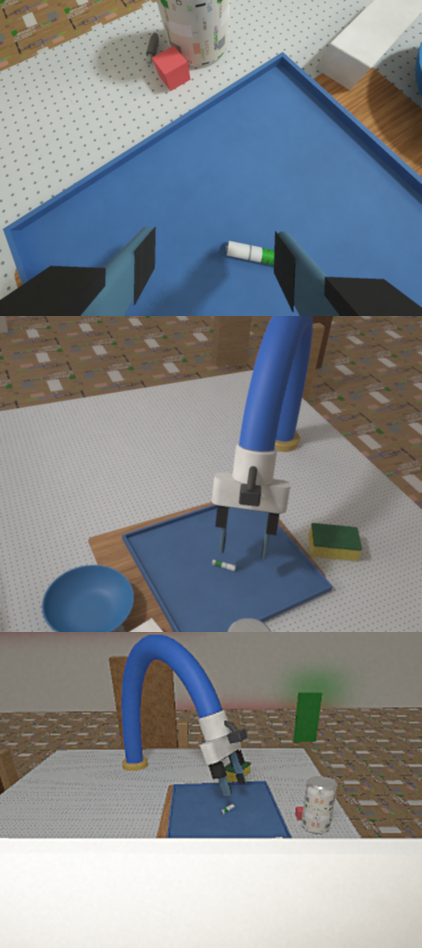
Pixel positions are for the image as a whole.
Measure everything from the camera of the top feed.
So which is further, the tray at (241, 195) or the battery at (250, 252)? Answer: The tray
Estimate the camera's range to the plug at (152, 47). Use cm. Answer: 23.3 cm
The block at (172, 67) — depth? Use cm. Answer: 20.3 cm
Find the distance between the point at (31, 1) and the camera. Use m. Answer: 1.482 m
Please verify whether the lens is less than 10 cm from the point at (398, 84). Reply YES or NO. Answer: NO
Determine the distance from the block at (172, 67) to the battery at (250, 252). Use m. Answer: 0.175 m
